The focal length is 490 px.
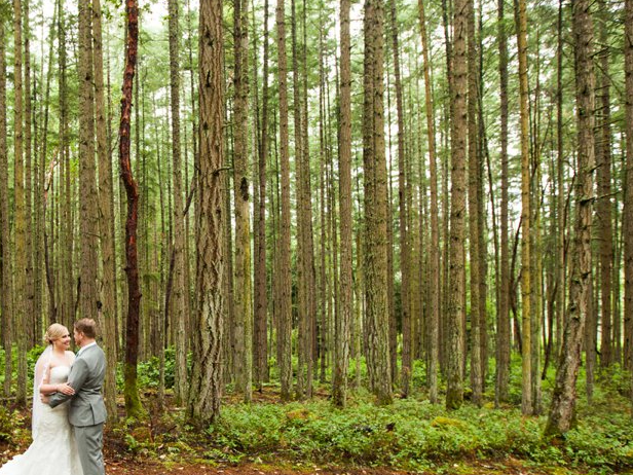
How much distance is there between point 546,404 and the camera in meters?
13.4

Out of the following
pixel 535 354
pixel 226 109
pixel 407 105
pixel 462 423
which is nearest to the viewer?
pixel 462 423

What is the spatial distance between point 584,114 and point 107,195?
7.75 metres

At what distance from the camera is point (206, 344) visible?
22.8 feet

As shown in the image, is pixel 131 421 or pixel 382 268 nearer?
pixel 131 421

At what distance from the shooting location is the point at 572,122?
17671 millimetres

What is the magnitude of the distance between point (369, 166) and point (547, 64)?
265 inches

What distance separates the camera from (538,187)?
1391 cm

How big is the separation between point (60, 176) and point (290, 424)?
14343mm

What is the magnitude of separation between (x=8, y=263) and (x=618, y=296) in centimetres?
2186

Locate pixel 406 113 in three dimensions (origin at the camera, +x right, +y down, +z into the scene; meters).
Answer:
(3.86, -5.35, 21.66)

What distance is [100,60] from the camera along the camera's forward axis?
763 cm

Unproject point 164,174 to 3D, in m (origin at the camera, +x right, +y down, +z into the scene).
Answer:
(-6.79, -2.79, 21.50)

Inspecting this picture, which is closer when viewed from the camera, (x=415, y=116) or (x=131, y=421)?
(x=131, y=421)

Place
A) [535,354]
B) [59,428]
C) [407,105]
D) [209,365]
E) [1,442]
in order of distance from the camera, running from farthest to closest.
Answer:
[407,105] > [535,354] > [209,365] > [1,442] > [59,428]

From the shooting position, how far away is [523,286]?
36.8 ft

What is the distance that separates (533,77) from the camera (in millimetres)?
17368

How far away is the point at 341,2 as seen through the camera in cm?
1088

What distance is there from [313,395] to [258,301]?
335 cm

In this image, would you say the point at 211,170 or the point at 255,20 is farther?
the point at 255,20

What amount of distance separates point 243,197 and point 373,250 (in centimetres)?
361

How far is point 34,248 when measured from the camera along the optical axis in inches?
504

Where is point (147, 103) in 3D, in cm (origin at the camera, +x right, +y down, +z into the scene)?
(-701, -551, 2004)
